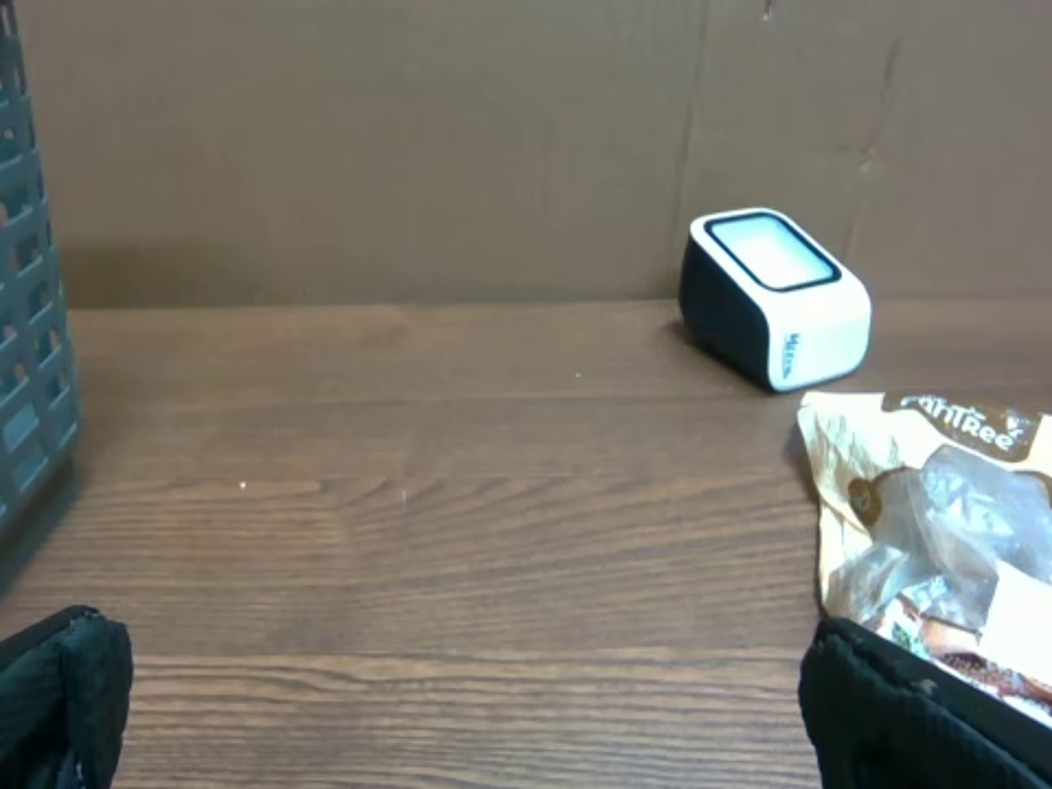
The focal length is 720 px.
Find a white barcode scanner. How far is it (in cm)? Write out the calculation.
Location: (774, 303)
Edges: (690, 232), (849, 373)
Size in the image = √((849 − 690)² + (373 − 232)²) = 213 px
Real size ≈ 14.6 cm
Distance from the camera = focal length × real size ÷ size in the image = 720 × 14.6 ÷ 213 = 49.4 cm
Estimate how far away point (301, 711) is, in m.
0.278
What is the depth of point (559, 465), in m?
0.414
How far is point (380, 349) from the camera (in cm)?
54.9
